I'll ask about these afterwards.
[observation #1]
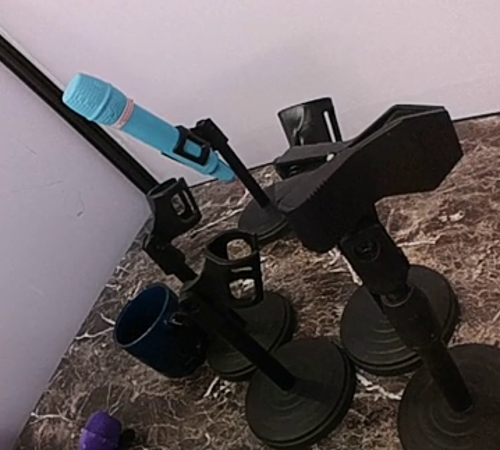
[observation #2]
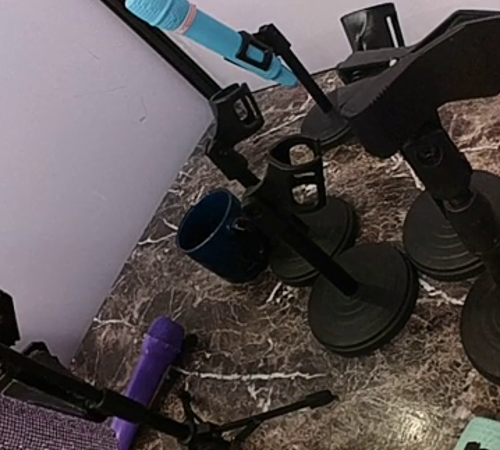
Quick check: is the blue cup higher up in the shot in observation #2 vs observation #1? yes
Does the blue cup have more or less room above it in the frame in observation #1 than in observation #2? more
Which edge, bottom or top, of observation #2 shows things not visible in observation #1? bottom
